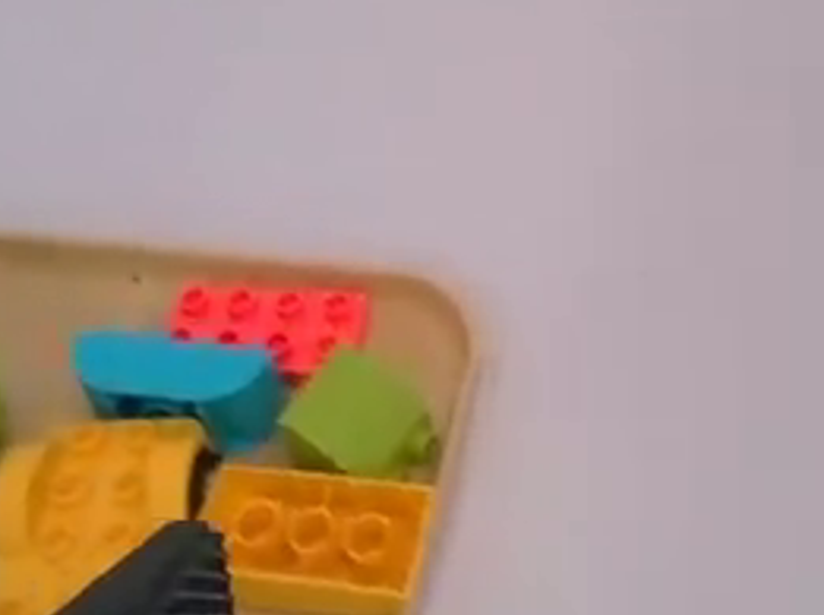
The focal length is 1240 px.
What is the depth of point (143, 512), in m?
0.339
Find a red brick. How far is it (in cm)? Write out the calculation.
Location: (269, 326)
Edges: (171, 328), (366, 336)
Size in pixels = sqrt((366 - 171)^2 + (336 - 328)^2) = 195 px
Real size ≈ 6.4 cm
Distance from the camera = focal length * real size / size in pixels = 1240 * 6.4 / 195 = 40.7 cm
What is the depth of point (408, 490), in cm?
33.7
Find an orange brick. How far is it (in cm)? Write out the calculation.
Location: (317, 534)
Edges: (307, 612), (322, 474)
Size in pixels = sqrt((322 - 307)^2 + (612 - 474)^2) = 139 px
Real size ≈ 3.6 cm
Distance from the camera = focal length * real size / size in pixels = 1240 * 3.6 / 139 = 32.1 cm
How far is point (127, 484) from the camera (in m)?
0.346
